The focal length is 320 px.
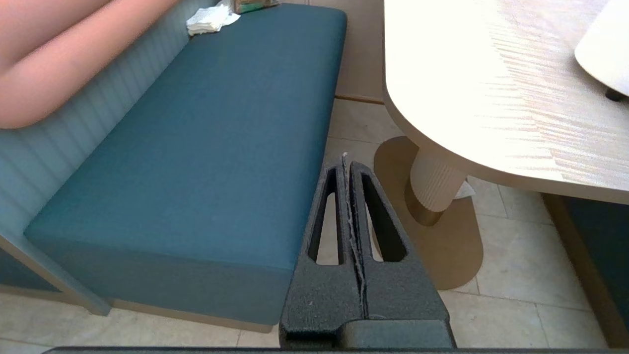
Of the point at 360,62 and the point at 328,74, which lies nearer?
the point at 328,74

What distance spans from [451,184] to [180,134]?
2.586 feet

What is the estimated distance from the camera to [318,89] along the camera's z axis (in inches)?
37.57

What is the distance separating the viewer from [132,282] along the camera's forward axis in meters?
0.728

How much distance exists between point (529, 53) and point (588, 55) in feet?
0.270

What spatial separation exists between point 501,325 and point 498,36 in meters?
0.887

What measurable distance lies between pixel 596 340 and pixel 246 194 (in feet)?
3.818

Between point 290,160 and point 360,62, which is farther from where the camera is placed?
point 360,62

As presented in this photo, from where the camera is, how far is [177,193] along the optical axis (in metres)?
0.665

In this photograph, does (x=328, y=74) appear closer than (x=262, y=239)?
No

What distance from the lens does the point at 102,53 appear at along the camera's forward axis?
0.665m

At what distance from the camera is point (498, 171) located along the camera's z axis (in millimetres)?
341

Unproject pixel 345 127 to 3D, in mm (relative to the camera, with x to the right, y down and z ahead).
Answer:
(153, -249, 1612)

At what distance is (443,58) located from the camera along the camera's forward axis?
1.623ft

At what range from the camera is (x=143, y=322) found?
95.1 centimetres

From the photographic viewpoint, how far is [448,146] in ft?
1.167

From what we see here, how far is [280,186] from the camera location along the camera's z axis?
0.689m

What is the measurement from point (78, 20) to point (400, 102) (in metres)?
0.646

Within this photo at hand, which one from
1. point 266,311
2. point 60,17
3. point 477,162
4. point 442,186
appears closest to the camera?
point 477,162

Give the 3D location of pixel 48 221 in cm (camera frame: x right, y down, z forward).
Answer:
(-50.4, 8.5, 61.1)

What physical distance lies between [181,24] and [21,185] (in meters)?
0.735

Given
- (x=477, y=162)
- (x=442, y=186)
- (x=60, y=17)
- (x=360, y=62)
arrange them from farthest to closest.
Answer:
(x=360, y=62)
(x=442, y=186)
(x=60, y=17)
(x=477, y=162)

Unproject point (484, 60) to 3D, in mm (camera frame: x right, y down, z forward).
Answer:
(265, -182, 505)
